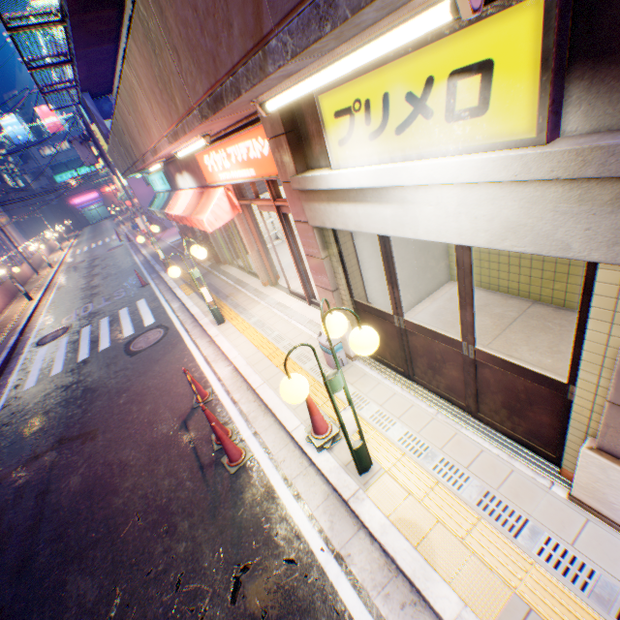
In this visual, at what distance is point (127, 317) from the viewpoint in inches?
467

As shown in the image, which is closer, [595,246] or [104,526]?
[595,246]

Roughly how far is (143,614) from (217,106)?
5579mm

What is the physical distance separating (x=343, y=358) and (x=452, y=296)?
2.78m

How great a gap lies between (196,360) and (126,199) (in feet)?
78.2

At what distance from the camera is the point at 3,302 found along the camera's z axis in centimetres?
1861

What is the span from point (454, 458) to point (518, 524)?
0.82 metres

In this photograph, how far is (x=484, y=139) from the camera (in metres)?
2.10

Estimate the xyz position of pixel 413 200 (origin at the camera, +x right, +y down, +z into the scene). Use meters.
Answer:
(0.93, -0.99, 2.79)

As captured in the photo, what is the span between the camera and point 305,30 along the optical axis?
67.4 inches

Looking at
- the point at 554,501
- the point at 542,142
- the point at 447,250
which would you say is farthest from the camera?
the point at 447,250

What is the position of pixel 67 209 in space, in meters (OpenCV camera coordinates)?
(-47.70, -19.71, 60.94)

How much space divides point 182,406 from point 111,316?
8262mm

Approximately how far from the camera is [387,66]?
2389mm

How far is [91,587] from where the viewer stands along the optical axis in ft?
13.0

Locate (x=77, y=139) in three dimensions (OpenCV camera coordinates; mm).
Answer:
(-13647, -10000, 18234)

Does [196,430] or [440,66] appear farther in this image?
[196,430]

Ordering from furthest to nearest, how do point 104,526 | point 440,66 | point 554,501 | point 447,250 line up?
point 447,250 → point 104,526 → point 554,501 → point 440,66

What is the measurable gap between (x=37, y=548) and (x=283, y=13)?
23.6 feet

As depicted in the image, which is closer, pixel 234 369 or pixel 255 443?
pixel 255 443

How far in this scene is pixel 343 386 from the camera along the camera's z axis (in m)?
3.24

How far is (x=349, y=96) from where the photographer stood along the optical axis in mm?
2820

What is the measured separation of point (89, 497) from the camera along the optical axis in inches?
204
